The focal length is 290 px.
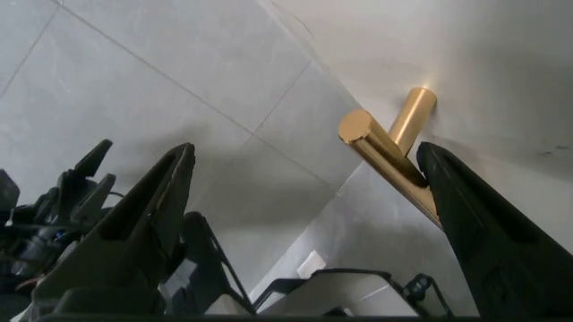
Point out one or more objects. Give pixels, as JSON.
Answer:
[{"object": "pale cabinet door", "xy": [501, 54]}, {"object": "brass handle", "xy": [393, 142]}]

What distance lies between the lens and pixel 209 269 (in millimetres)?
516

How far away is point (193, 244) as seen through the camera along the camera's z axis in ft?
1.819

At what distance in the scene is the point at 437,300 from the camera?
55.1 centimetres

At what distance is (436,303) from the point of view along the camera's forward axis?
54.8cm
